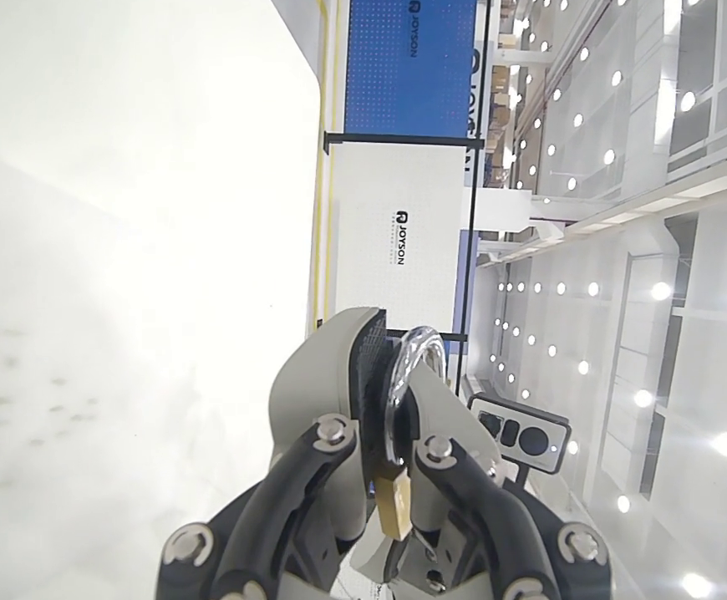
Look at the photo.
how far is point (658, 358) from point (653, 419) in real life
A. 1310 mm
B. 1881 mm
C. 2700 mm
A
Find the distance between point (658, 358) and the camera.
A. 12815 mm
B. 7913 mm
B
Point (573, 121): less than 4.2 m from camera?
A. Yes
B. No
B
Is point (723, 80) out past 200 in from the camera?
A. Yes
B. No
A
